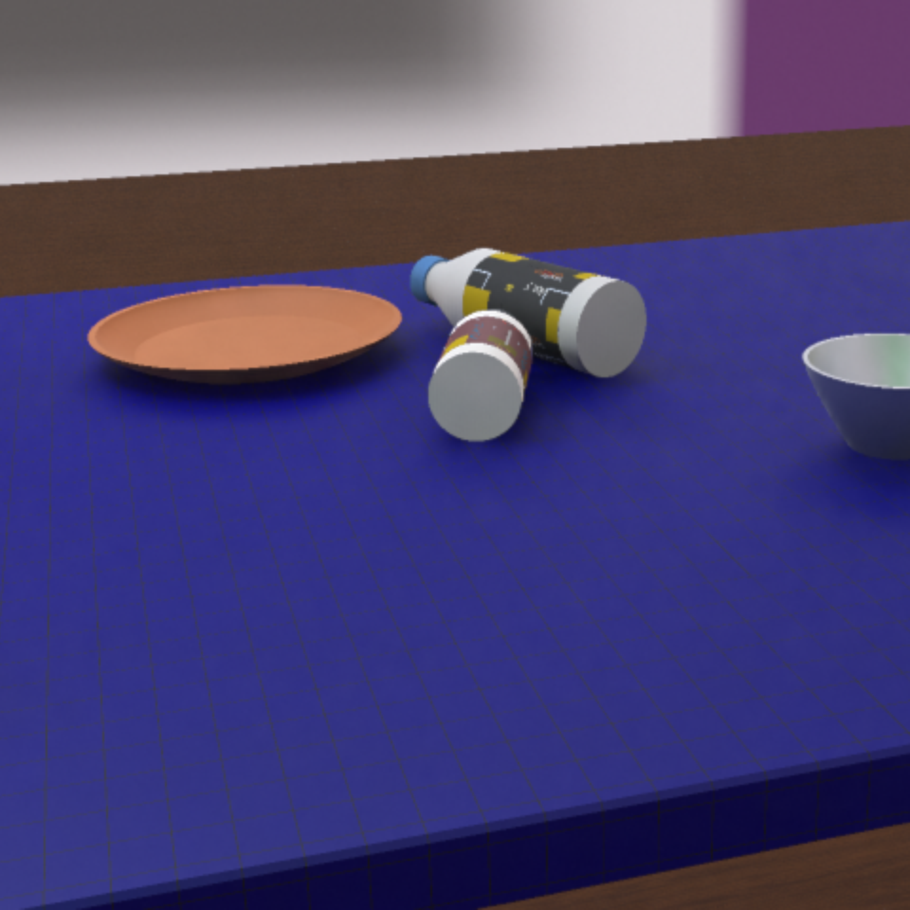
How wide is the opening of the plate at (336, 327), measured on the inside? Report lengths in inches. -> ~6.9 in.
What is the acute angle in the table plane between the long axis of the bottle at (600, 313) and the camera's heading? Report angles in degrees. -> ~38 degrees.
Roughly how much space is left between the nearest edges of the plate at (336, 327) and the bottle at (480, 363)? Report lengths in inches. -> ~2.0 in.
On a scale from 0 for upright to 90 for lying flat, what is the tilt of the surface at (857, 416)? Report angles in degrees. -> ~29 degrees.
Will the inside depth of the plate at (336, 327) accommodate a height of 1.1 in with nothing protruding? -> Nope.
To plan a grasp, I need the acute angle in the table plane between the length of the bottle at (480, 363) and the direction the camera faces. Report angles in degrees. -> ~8 degrees.
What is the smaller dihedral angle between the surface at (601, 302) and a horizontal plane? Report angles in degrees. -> ~89 degrees.
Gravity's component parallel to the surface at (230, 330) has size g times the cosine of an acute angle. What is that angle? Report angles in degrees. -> ~90 degrees.
